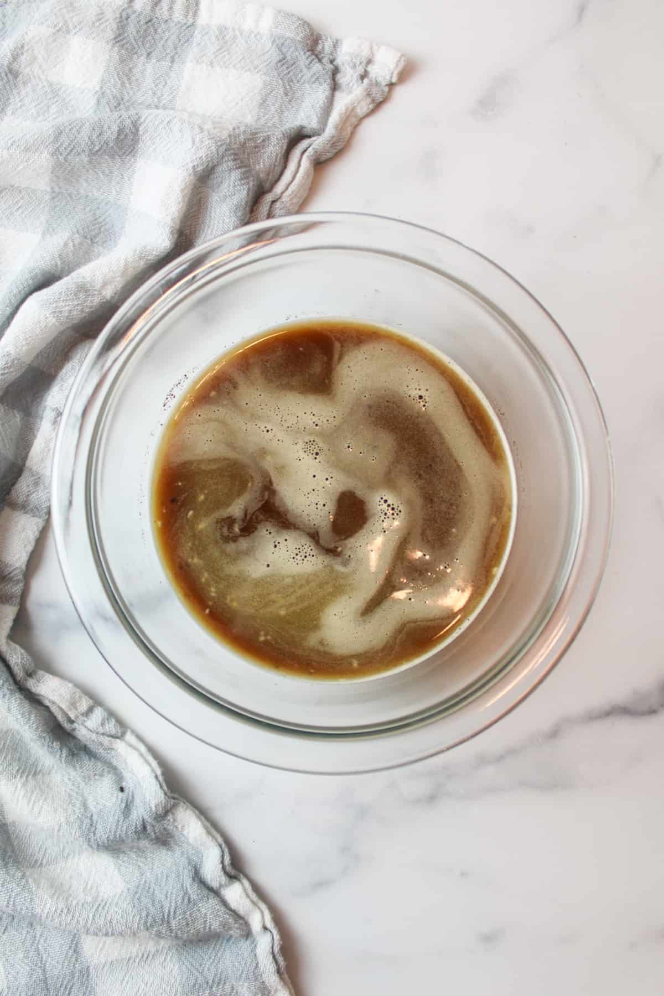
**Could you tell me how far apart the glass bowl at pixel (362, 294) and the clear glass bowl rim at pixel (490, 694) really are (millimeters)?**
About 170 millimeters

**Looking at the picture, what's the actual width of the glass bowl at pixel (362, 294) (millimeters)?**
About 225 millimeters

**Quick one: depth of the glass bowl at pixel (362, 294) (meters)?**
About 0.516 meters

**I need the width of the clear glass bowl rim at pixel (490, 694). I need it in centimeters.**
About 22.3 centimeters

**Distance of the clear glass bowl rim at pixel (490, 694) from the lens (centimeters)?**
About 49.9 centimeters

